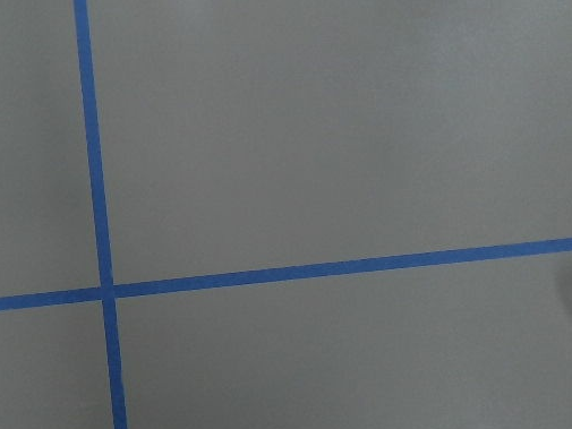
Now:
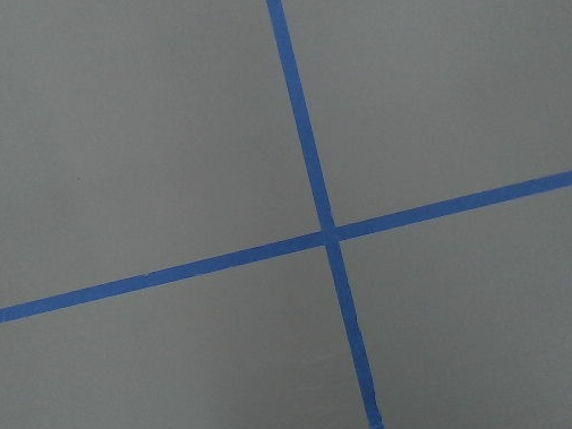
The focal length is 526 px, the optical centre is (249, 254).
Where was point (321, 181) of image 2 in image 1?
[106, 242]
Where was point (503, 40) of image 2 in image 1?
[282, 141]
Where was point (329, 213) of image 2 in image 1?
[109, 272]
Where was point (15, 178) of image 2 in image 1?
out of view
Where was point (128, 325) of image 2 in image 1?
out of view
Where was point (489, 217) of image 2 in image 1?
[251, 295]
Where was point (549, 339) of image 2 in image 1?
[291, 411]
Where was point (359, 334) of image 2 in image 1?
[121, 386]
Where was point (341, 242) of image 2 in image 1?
[117, 299]
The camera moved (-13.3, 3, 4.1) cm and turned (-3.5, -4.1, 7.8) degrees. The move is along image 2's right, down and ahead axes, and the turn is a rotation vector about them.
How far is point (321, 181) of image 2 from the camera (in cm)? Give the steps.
Same point in image 1: (106, 242)
Lens distortion: small
Without the rotation = (106, 242) rotated by (3.5, 4.1, -7.8) degrees = (143, 227)
Parallax in x = 143 - 321 = -178 px
Pixels from centre = 143 - 249 = -106 px
Depth = (focal length · move right - pixels from centre · move ahead) / parallax = (526 · (-13.3) - (-106) · 4.1) / (-178) = (-6995.8 - (-434.6)) / (-178) = -6561.2 / (-178) = 36.9 cm
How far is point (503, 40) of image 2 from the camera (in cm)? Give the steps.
Same point in image 1: (282, 141)
Lens distortion: small
Without the rotation = (282, 141) rotated by (3.5, 4.1, -7.8) degrees = (302, 100)
Parallax in x = 302 - 503 = -201 px
Pixels from centre = 302 - 249 = 53 px
Depth = (focal length · move right - pixels from centre · move ahead) / parallax = (526 · (-13.3) - 53 · 4.1) / (-201) = (-6995.8 - 217.3) / (-201) = -7213.1 / (-201) = 35.9 cm
